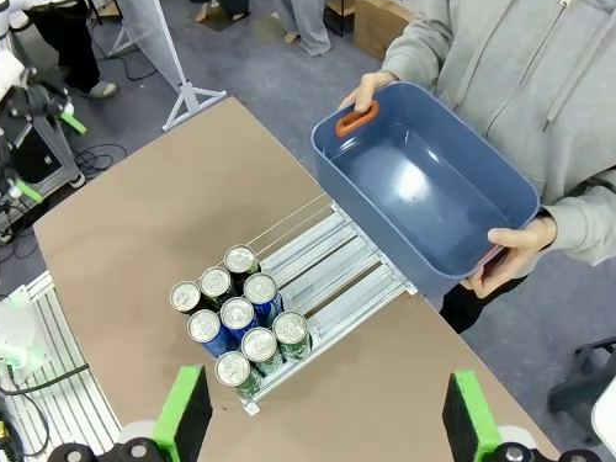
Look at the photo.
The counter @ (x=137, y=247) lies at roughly 884 mm from the camera.
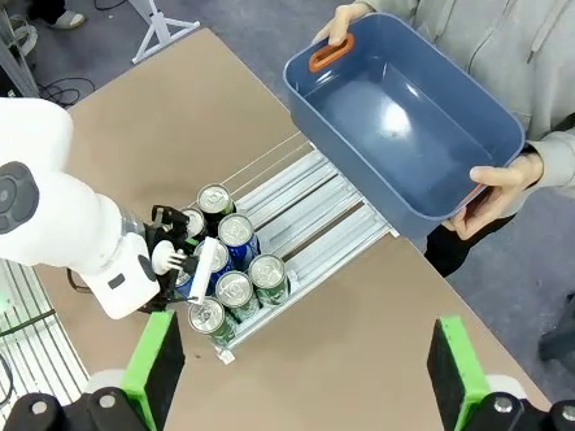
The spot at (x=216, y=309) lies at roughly 630 mm from the camera.
